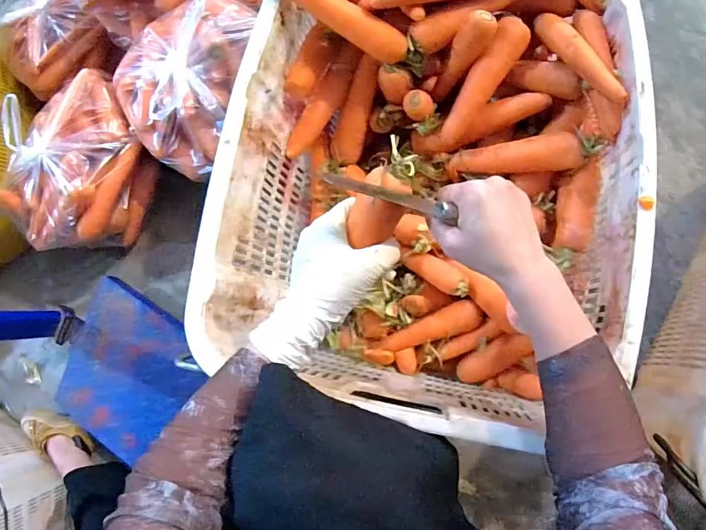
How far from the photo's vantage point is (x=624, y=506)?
0.269 metres

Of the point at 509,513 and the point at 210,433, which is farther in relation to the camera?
the point at 509,513

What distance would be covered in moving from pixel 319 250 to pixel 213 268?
0.145 metres

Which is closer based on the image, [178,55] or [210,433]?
[210,433]

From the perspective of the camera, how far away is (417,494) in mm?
353

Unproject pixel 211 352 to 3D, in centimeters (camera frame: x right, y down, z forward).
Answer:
(-14.8, 9.0, 46.3)

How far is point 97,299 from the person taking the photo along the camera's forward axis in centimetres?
76.9

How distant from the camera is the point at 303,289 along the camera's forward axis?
38.7 centimetres

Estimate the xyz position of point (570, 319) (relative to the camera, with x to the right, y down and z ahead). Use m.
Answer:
(0.182, 0.040, 0.356)

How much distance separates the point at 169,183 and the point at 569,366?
2.556 feet

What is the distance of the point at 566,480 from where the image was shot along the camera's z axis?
348 mm

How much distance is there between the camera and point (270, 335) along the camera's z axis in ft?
1.226

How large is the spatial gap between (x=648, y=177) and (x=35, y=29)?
1.103 meters

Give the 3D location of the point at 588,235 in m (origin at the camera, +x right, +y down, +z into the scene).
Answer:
(0.305, -0.047, 0.549)

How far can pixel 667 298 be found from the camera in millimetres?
717

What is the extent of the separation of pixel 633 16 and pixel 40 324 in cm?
110.3

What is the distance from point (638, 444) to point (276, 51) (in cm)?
57.4

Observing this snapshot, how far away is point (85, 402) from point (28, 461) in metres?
0.199

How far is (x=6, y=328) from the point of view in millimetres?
750

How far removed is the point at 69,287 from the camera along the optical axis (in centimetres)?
89.3
